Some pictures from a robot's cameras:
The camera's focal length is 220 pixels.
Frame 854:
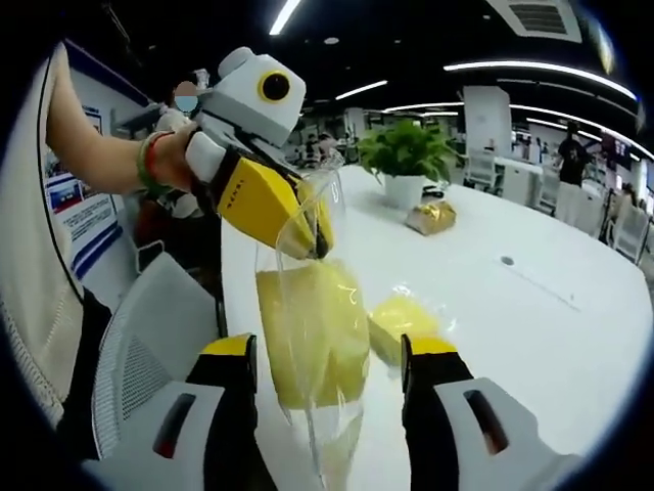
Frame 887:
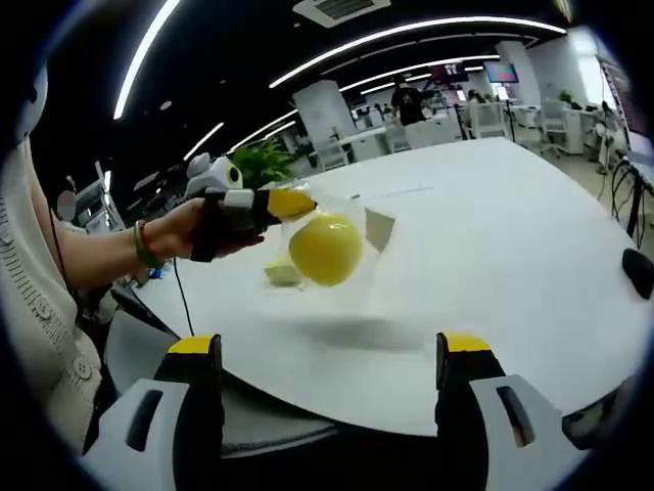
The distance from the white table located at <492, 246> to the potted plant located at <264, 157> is 864 mm.
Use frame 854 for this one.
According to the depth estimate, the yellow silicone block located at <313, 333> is 79 mm from the camera.
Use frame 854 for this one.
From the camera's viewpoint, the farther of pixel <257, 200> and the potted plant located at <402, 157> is the potted plant located at <402, 157>.
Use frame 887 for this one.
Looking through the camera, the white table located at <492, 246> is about 271 mm away.
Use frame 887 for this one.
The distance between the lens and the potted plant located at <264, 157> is 848 mm.
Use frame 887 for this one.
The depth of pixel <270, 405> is 204 mm.
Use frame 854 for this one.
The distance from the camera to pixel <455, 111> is 3840 mm.
